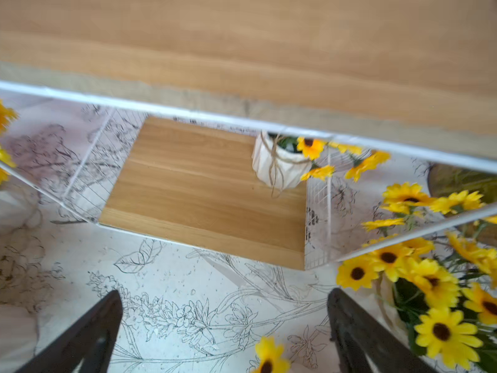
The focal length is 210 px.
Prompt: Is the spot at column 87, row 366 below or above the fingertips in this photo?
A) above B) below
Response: B

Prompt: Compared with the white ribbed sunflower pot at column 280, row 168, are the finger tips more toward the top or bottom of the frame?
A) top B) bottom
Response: B

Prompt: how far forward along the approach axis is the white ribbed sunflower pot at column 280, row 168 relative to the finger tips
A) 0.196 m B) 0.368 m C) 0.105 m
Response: A

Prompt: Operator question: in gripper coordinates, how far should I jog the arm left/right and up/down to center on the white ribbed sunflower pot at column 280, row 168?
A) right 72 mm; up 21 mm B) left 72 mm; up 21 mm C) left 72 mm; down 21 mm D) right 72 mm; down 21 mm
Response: D

